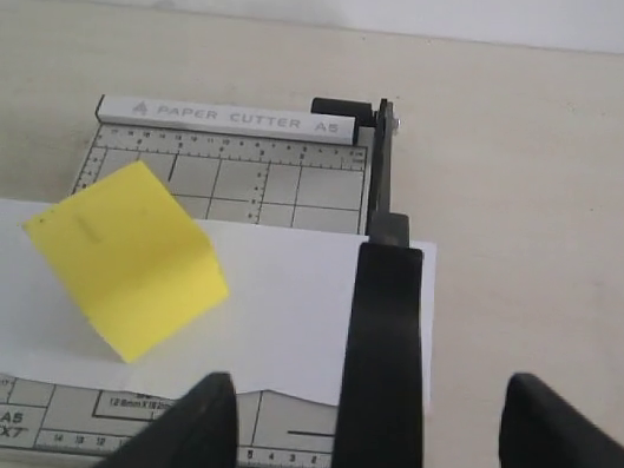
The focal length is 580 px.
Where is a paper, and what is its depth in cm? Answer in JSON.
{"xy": [130, 256], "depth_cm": 26.0}
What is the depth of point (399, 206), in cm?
39.8
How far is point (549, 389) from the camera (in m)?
0.110
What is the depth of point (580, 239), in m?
0.389
